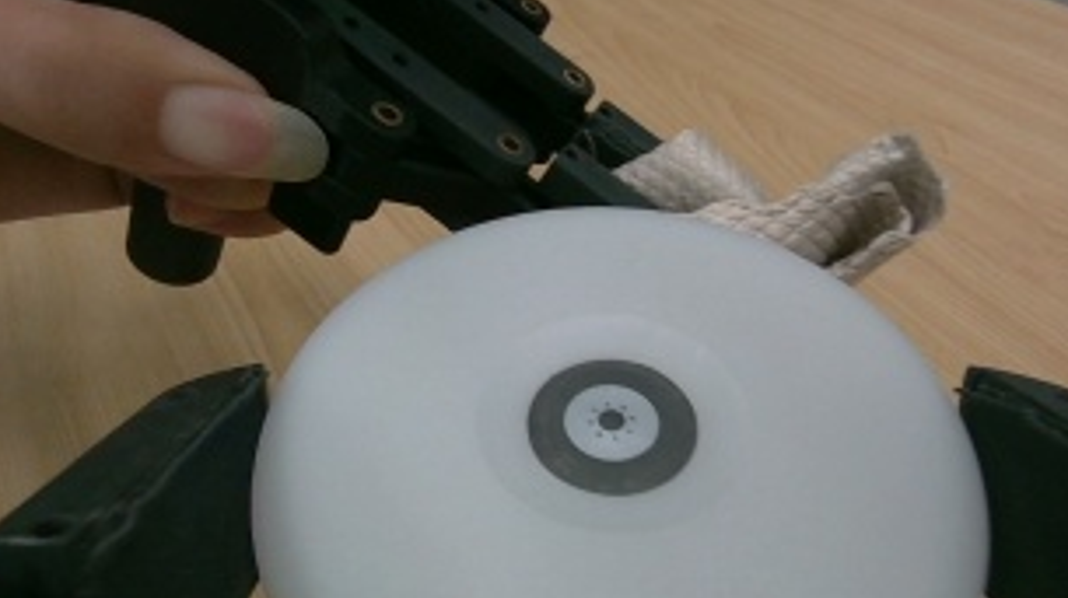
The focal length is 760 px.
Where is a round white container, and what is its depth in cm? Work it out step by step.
Position in the image: (618, 491)
Opposite edges: (257, 489), (982, 489)
Size in pixels = 982 − 257 = 725 px
True size ≈ 7.5 cm
Distance = focal length × true size / size in pixels = 760 × 7.5 / 725 = 7.9 cm
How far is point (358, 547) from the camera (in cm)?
7.3
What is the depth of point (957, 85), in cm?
37.7
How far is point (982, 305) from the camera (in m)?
0.270
